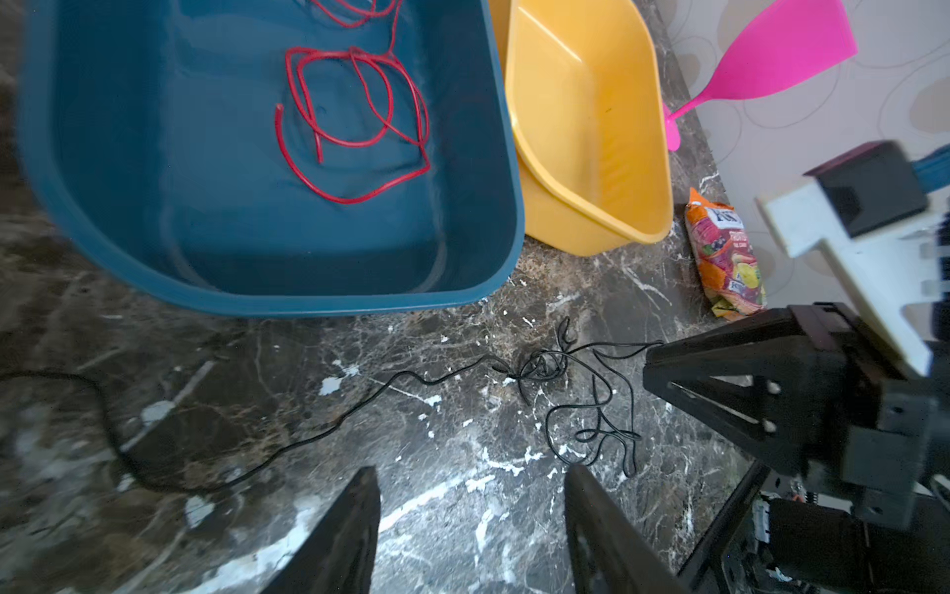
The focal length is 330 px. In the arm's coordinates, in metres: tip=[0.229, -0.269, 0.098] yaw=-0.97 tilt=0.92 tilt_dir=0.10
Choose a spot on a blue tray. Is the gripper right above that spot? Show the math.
Blue tray: pixel (153, 85)
Spot straight below the gripper: (371, 455)
Gap right in the picture ≈ -0.110 m
Gap up in the picture ≈ 0.147 m
Picture right, in the arm's axes = (cos(yaw), sin(yaw)) = (cos(-0.97), sin(-0.97)) = (0.565, -0.825)
Picture up, in the arm's axes = (-sin(yaw), cos(yaw)) = (0.825, 0.565)
Move = gap right × picture right + gap up × picture up = -0.110 × (0.565, -0.825) + 0.147 × (0.825, 0.565) = (0.059, 0.174) m
Goal = tip + move = (0.229, -0.269) + (0.059, 0.174) = (0.288, -0.095) m
Length of the move = √(0.059² + 0.174²) = 0.184 m
Lined up (within 0.02 m)? 0.184 ≥ 0.02, so no
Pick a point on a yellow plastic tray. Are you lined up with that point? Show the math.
Yellow plastic tray: pixel (575, 48)
Spot straight below the gripper: (371, 455)
Gap right in the picture ≈ 0.171 m
Gap up in the picture ≈ 0.346 m
Picture right, in the arm's axes = (cos(yaw), sin(yaw)) = (cos(-0.97), sin(-0.97)) = (0.565, -0.825)
Picture up, in the arm's axes = (-sin(yaw), cos(yaw)) = (0.825, 0.565)
Move = gap right × picture right + gap up × picture up = 0.171 × (0.565, -0.825) + 0.346 × (0.825, 0.565) = (0.382, 0.054) m
Goal = tip + move = (0.229, -0.269) + (0.382, 0.054) = (0.611, -0.215) m
Length of the move = √(0.382² + 0.054²) = 0.386 m
Lined up (within 0.02 m)? 0.386 ≥ 0.02, so no
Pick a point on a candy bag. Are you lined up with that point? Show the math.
Candy bag: pixel (727, 265)
Spot straight below the gripper: (371, 455)
Gap right in the picture ≈ 0.377 m
Gap up in the picture ≈ 0.163 m
Picture right, in the arm's axes = (cos(yaw), sin(yaw)) = (cos(-0.97), sin(-0.97)) = (0.565, -0.825)
Picture up, in the arm's axes = (-sin(yaw), cos(yaw)) = (0.825, 0.565)
Move = gap right × picture right + gap up × picture up = 0.377 × (0.565, -0.825) + 0.163 × (0.825, 0.565) = (0.347, -0.219) m
Goal = tip + move = (0.229, -0.269) + (0.347, -0.219) = (0.576, -0.488) m
Length of the move = √(0.347² + (-0.219)²) = 0.410 m
Lined up (within 0.02 m)? 0.410 ≥ 0.02, so no
